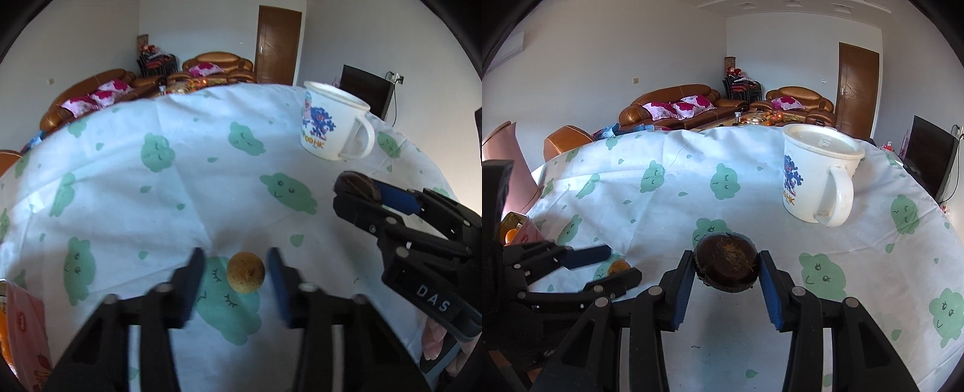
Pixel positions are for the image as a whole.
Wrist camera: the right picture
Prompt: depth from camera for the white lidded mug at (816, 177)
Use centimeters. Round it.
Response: 16 centimeters

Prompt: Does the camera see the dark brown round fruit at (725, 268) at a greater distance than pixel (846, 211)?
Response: no

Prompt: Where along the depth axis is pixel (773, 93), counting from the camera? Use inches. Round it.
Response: 123 inches

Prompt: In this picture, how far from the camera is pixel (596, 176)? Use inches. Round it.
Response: 12 inches

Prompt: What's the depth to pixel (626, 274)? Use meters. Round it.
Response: 0.13 meters

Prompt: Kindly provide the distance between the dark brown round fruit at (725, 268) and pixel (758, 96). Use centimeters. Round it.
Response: 426 centimeters

